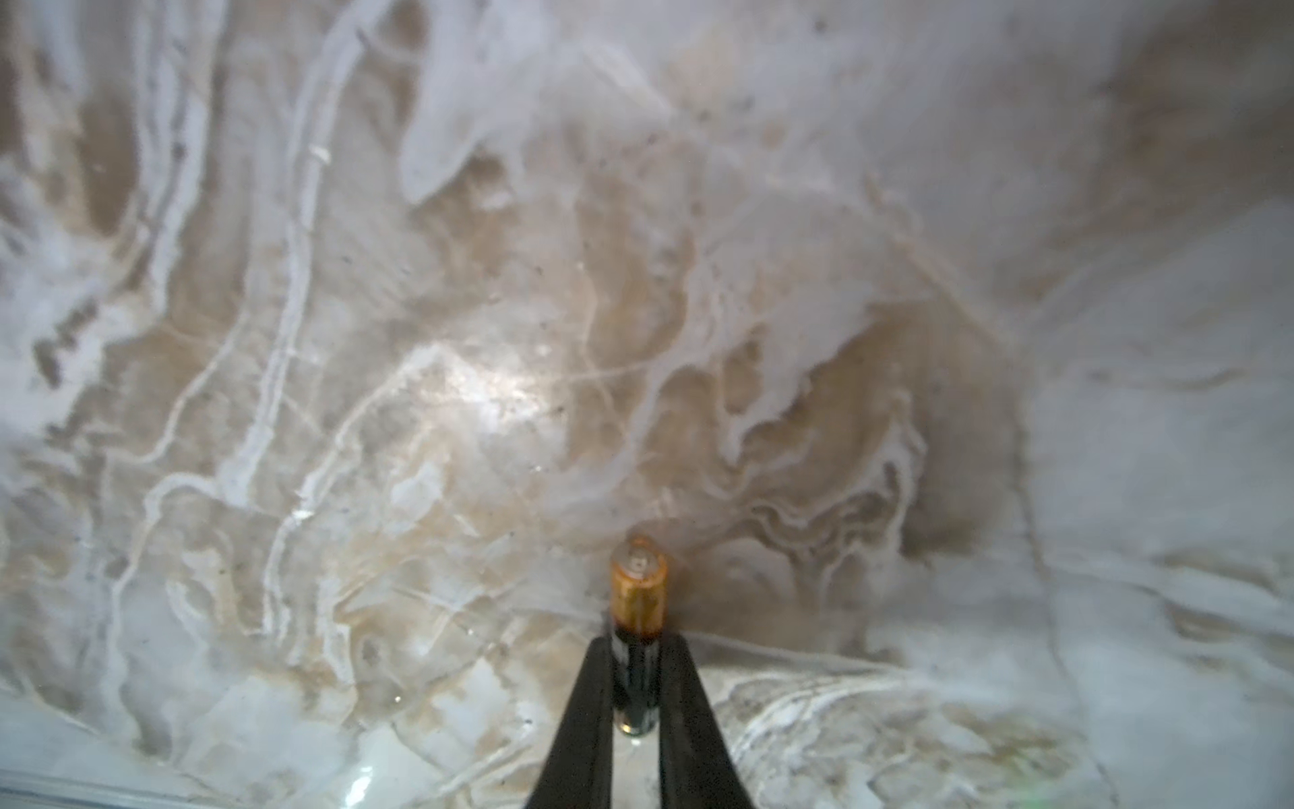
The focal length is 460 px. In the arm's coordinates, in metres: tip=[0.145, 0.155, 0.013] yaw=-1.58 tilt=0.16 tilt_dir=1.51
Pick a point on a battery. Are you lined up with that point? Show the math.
Battery: at (640, 568)
Going straight down, the gripper lands at: (631, 658)
Offset right in the image ≈ 0.002 m
Offset up in the image ≈ 0.024 m
Image right, in the arm's axes = (cos(yaw), sin(yaw)) = (cos(-1.58), sin(-1.58)) = (-0.009, -1.000)
Image up, in the arm's axes = (-sin(yaw), cos(yaw)) = (1.000, -0.009)
Move = offset right · image right + offset up · image up = 0.002 · (-0.009, -1.000) + 0.024 · (1.000, -0.009) = (0.024, -0.002) m
Target = tip + move = (0.145, 0.155) + (0.024, -0.002) = (0.169, 0.153) m
Length of the move = √(0.024² + (-0.002)²) = 0.024 m
Lined up (within 0.02 m)? 0.024 ≥ 0.02, so no
